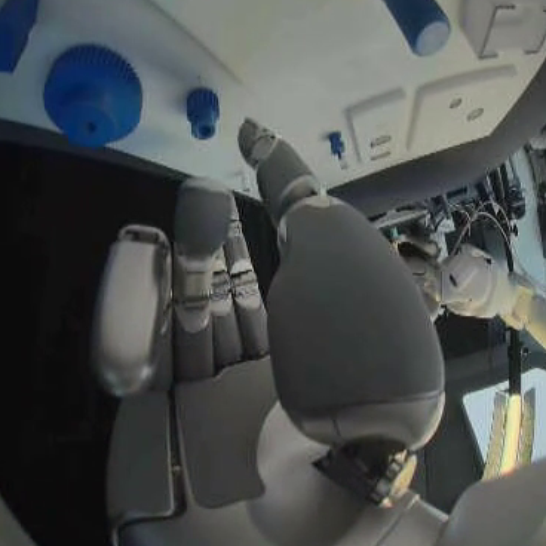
> Work out how far the board seen at (x=297, y=20) is from the camera's viewpoint. Answer in m.
0.062 m
> Compute the depth of pixel (x=313, y=67) in camera coordinates. Answer in m.
0.093 m
> What's the distance from my viewpoint to pixel (x=269, y=31) (m)?
0.068 m
> depth from camera for pixel (x=377, y=175)
Answer in m.
0.285 m
> Depth estimate for pixel (x=392, y=51), please. Answer in m.
0.079 m
> I need to know if pixel (x=208, y=86) is closer than 0.04 m to the camera.
no
> Between the board seen at (x=297, y=20) and pixel (x=269, y=31), how far is it (m)?
0.015 m
> Next: pixel (x=178, y=138) or pixel (x=260, y=42), which is closer to the camera?
pixel (x=260, y=42)
